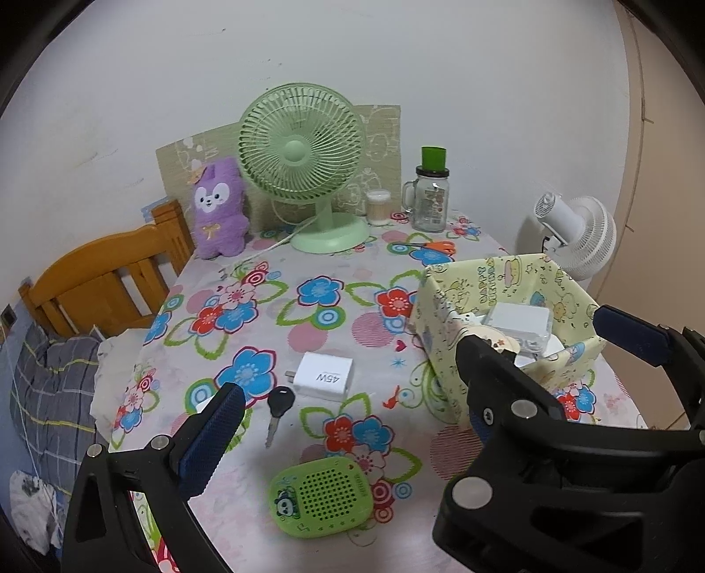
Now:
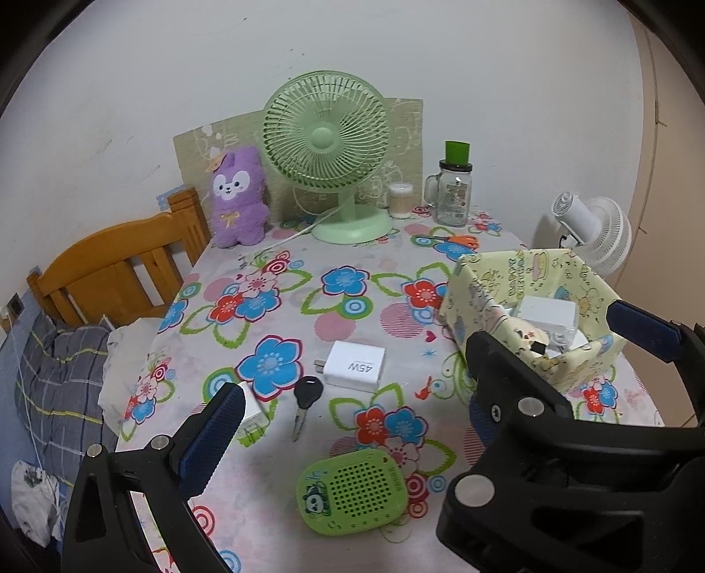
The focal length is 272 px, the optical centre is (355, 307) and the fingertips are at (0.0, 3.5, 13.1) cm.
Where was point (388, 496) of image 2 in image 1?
[354, 501]
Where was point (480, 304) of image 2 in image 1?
[443, 315]
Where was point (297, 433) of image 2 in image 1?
[270, 441]
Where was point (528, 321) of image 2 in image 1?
[499, 328]
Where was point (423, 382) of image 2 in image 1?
[391, 392]
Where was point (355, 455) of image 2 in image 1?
[322, 462]
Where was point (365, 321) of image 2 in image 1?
[337, 331]
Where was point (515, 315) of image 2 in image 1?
[486, 323]
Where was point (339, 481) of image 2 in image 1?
[307, 487]
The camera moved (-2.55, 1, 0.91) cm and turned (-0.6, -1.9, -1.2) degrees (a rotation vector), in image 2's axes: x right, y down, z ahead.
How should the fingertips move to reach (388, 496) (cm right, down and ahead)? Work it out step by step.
In image 1: (354, 501)
Lens distortion: too large to triangulate
Estimated depth ≈ 18.1 cm
Right of the camera ≈ 2.7 cm
Down from the camera ≈ 15.3 cm
From the fingertips = (right, down, depth) − fingertips = (2.7, 15.3, 18.1) − (0.0, 3.5, 13.1) = (2.7, 11.8, 5.0) cm
Is that point where the fingertips would close? no
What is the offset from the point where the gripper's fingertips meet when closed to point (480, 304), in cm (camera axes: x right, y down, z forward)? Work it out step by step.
In image 1: (443, 315)
Lens distortion: too large to triangulate
Estimated depth ≈ 23.2 cm
Right of the camera ≈ 11.5 cm
Down from the camera ≈ -0.3 cm
From the fingertips = (right, down, depth) − fingertips = (11.5, -0.3, 23.2) − (0.0, 3.5, 13.1) = (11.5, -3.8, 10.1) cm
Is that point where the fingertips would close? no
